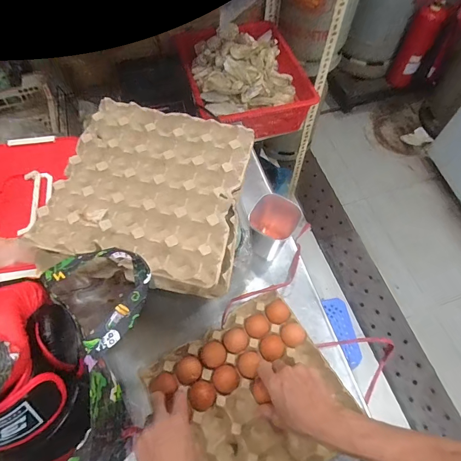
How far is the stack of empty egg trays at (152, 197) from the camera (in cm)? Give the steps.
Endpoints: (24, 235), (232, 270)
Actual size ≈ 34.5 cm
Size in the image = sqrt((232 - 24)^2 + (270 - 235)^2) = 211 px
Focal length ≈ 350 px
Distance = focal length * actual size / size in the image = 350 * 34.5 / 211 = 57.2 cm
